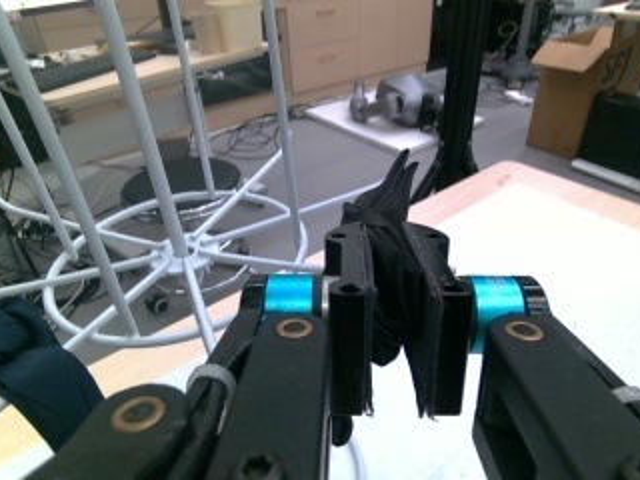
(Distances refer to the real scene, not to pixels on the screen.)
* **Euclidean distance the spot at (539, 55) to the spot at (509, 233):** 1.81 metres
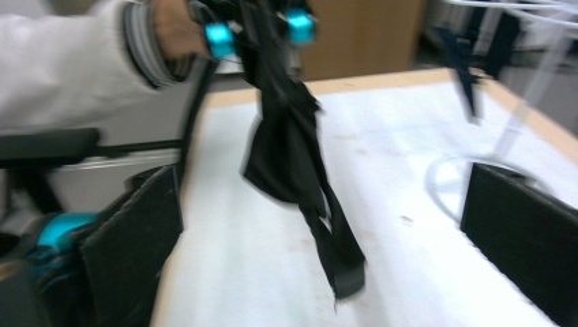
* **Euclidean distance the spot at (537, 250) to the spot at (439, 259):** 0.26 metres
